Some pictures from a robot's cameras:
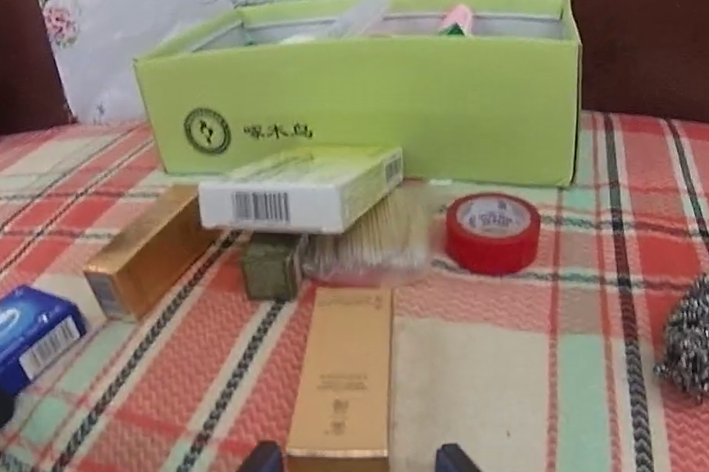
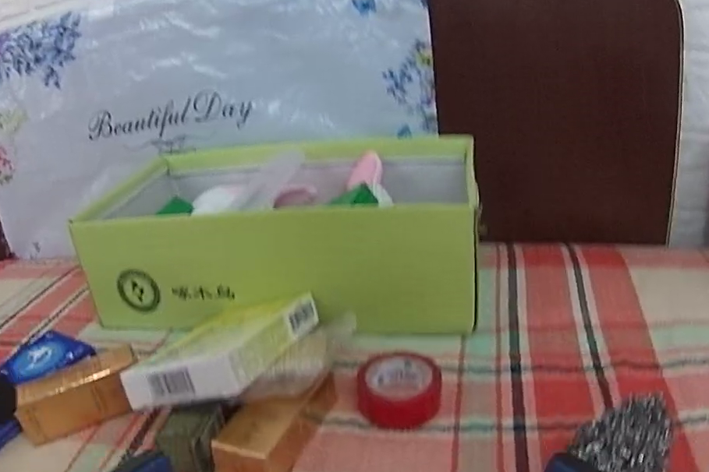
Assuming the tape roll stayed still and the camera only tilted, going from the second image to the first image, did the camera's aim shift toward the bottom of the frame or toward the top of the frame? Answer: toward the bottom of the frame
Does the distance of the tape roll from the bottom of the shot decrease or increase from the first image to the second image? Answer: decrease
